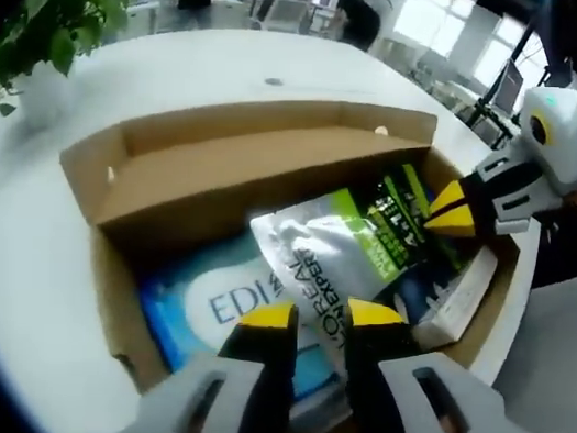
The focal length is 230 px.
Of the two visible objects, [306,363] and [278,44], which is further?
[278,44]

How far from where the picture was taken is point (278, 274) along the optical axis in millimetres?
130

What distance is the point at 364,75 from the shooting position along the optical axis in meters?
0.592

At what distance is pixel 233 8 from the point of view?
5.953ft

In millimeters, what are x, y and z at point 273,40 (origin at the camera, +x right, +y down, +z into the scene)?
(-78, -611, 644)

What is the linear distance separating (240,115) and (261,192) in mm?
157

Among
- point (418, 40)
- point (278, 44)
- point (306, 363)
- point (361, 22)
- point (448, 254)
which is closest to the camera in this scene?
point (306, 363)

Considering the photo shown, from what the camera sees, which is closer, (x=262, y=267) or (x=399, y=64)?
(x=262, y=267)

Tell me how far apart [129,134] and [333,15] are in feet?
10.871

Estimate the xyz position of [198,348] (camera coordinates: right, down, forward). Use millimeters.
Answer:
(-56, 79, 115)

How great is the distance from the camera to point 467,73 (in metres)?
2.757

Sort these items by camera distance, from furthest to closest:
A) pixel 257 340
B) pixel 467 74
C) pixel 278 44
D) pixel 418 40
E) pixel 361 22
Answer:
pixel 418 40
pixel 467 74
pixel 361 22
pixel 278 44
pixel 257 340

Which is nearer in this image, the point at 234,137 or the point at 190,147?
the point at 190,147

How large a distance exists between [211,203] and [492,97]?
1086 millimetres

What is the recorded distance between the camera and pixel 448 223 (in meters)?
0.159

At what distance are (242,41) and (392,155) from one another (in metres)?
0.690

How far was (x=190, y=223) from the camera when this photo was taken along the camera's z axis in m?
0.123

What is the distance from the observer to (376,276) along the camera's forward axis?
0.144 meters

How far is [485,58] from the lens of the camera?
7.625 feet

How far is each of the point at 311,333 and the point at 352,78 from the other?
62.5 centimetres

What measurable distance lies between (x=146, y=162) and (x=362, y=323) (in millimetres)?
204

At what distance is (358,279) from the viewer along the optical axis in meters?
0.142

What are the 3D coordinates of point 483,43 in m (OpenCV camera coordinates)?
(3.473, -3.196, 2.191)
